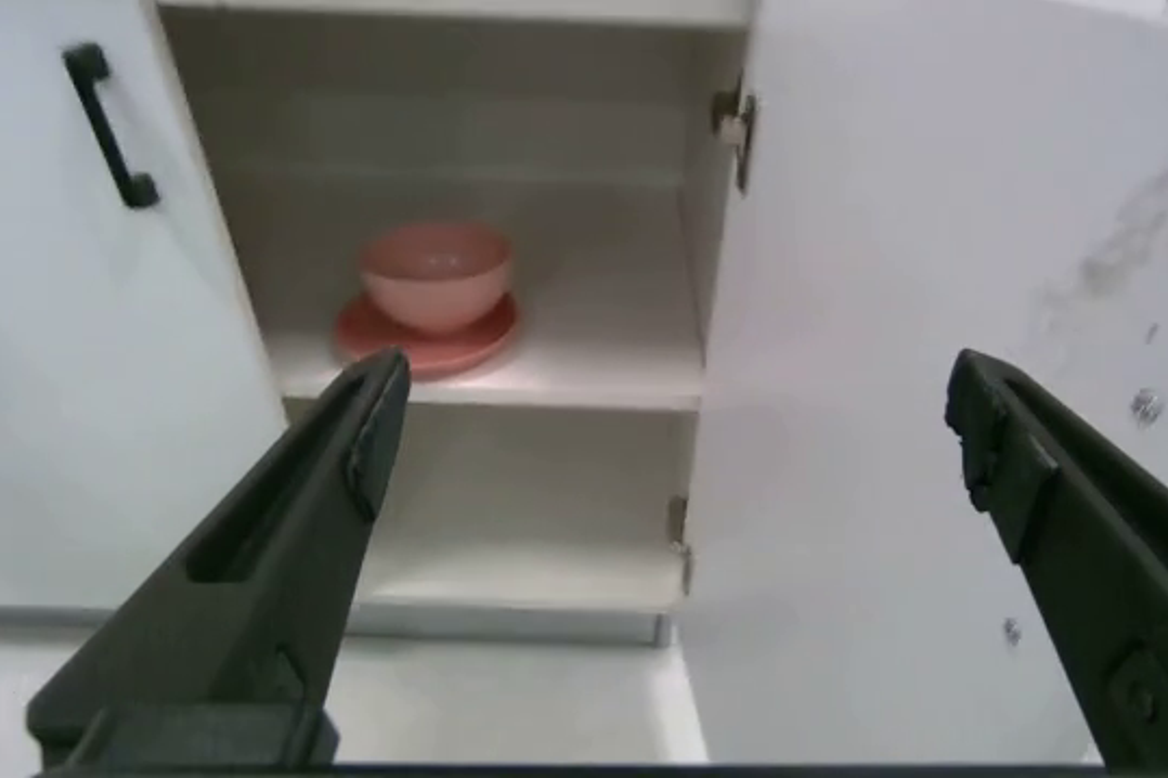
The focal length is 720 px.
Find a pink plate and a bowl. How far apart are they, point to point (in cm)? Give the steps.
Pink plate: pixel (447, 354), depth ≈ 62.4 cm
Bowl: pixel (427, 261), depth ≈ 70.4 cm
Difference in the image plane ≈ 10.5 cm
Depth difference = 70.4 - 62.4 = 8.0 cm
Total distance = √(difference in the image plane² + depth difference²) = √(10.5² + 8.0²) = 13.2 cm
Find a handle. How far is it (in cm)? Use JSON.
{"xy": [85, 61], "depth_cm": 43.0}
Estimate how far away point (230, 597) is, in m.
0.074
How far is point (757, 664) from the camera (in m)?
0.510
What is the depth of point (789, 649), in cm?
45.2
